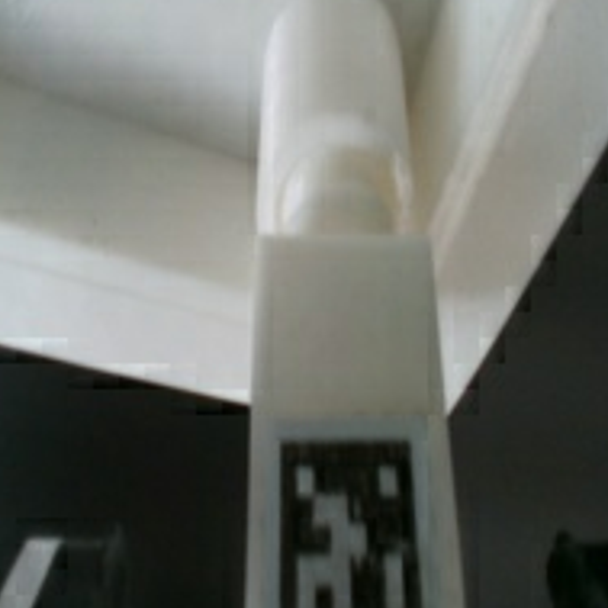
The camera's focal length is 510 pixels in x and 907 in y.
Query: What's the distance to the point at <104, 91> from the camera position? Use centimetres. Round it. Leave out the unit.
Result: 13
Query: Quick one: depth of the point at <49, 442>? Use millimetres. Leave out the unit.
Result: 210
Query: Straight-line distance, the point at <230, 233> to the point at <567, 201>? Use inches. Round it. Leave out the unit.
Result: 3
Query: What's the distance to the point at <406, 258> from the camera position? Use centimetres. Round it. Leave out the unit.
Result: 9
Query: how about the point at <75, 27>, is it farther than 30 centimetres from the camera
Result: No.
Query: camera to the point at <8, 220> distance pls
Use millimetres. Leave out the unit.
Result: 113
